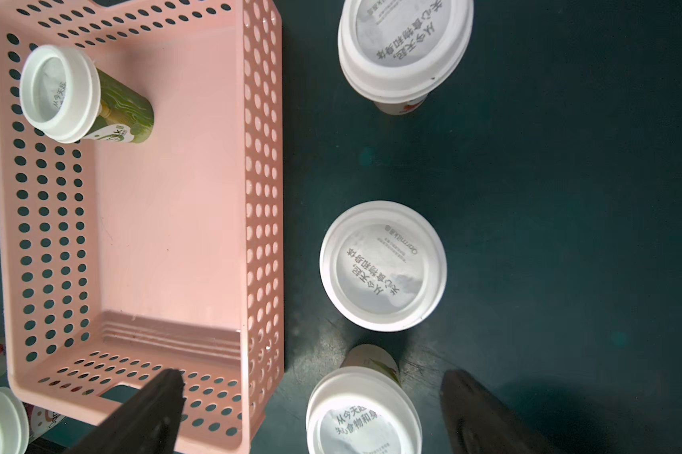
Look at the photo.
> Which of the white round plastic lid located at (382, 265) or the green-wrapped yogurt cup located at (125, 120) could a straight wire from the camera reach only using the longer length?
A: the green-wrapped yogurt cup
B: the white round plastic lid
A
> If your gaze crosses the photo side to side and lands on the green-wrapped yogurt cup located at (125, 120) earlier than the white round plastic lid located at (382, 265), which edge is it heading toward, left or right?
A: left
B: right
B
> Would shifting the white round plastic lid located at (382, 265) a little to the right in the picture bring it closer to the green-wrapped yogurt cup located at (125, 120) there?
A: no
B: yes
A
